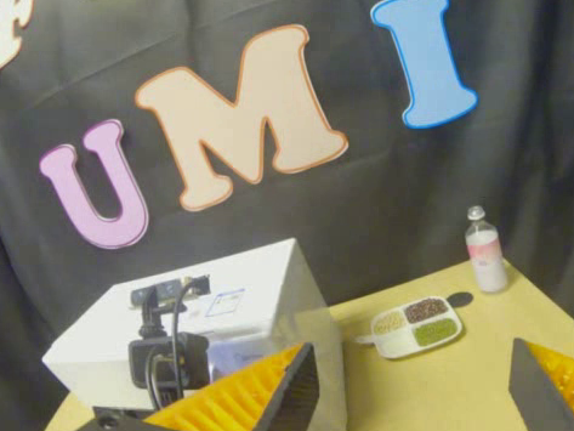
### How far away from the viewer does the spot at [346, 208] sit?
about 29.9 inches

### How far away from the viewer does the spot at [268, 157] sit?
about 29.1 inches

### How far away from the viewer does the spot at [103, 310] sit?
about 24.9 inches

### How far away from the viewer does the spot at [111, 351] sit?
about 18.4 inches

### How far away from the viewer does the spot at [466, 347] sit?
about 21.2 inches

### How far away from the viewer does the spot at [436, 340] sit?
about 22.7 inches

